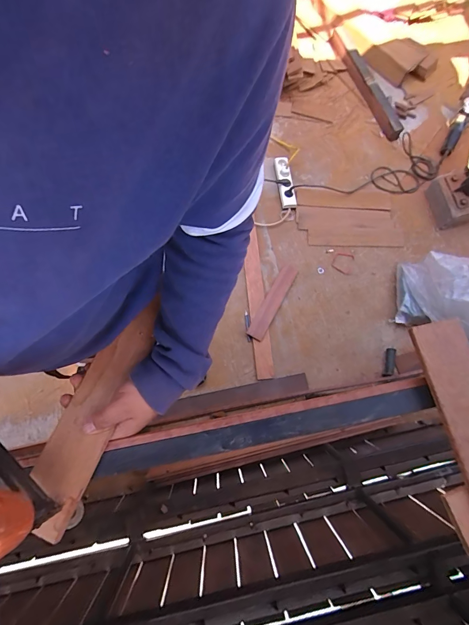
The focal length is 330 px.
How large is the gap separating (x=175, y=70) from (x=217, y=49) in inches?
1.05

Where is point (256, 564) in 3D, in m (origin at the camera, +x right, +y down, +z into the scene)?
(0.048, 0.546, 0.724)

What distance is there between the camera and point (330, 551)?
73.2 centimetres

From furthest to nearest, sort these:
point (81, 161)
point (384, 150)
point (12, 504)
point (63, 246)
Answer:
point (384, 150)
point (12, 504)
point (63, 246)
point (81, 161)

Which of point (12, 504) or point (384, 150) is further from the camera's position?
point (384, 150)

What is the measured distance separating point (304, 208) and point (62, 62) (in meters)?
1.31

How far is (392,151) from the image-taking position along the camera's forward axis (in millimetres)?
1412

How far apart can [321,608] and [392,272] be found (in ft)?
3.55

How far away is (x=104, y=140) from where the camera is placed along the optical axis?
0.597 ft

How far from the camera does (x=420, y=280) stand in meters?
1.23

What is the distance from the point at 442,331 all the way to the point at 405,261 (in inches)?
40.02

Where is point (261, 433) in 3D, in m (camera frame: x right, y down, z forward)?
(0.033, 0.151, 0.417)

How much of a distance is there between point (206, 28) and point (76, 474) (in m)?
0.43

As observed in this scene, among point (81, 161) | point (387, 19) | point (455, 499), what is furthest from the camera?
point (387, 19)

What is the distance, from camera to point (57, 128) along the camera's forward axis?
16.6cm

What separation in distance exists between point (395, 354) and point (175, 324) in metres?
1.08

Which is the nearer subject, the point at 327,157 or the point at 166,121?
the point at 166,121

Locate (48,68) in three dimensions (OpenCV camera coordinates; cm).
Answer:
(-8.4, -11.0, 15.1)

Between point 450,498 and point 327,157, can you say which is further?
point 327,157

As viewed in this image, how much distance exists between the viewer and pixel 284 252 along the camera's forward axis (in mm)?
1344

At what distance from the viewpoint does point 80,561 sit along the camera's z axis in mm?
826

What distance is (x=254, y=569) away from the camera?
0.71 metres

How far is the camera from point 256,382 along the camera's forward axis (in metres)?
1.21
